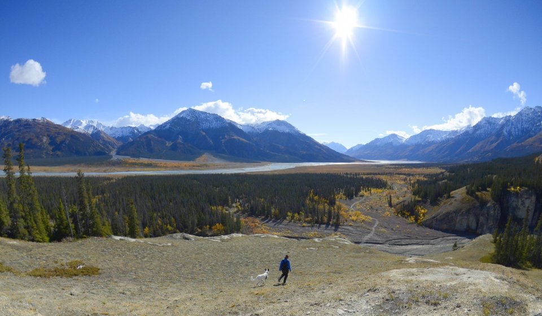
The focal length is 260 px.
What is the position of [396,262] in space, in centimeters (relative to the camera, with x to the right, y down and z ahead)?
(1618, 1348, 3309)

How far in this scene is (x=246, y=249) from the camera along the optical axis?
40.3m

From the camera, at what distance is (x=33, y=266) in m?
23.7

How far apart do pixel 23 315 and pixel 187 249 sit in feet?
77.9

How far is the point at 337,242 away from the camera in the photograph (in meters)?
50.6

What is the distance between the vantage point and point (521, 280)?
61.1ft

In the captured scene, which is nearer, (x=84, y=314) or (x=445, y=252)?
(x=84, y=314)

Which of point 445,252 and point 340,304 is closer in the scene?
point 340,304

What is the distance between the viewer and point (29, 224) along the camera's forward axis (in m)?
45.4

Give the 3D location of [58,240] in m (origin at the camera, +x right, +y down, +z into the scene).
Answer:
(-40.07, 15.63, 48.34)

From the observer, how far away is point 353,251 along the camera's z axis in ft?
142

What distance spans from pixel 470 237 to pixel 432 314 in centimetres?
7380

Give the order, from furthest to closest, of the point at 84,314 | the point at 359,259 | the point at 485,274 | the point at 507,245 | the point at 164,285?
the point at 507,245, the point at 359,259, the point at 164,285, the point at 485,274, the point at 84,314

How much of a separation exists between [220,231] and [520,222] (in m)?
91.1

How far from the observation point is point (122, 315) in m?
15.6

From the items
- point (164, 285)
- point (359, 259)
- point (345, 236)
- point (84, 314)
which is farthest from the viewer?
point (345, 236)

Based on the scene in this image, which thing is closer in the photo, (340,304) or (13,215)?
(340,304)

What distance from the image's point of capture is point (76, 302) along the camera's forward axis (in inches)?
672

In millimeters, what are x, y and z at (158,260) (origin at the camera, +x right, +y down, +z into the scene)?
(-13382, 12241, 30391)

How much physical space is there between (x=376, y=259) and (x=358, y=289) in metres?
20.1

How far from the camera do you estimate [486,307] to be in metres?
13.9

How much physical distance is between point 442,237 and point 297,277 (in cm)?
6127

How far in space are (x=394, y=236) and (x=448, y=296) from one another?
57739 millimetres
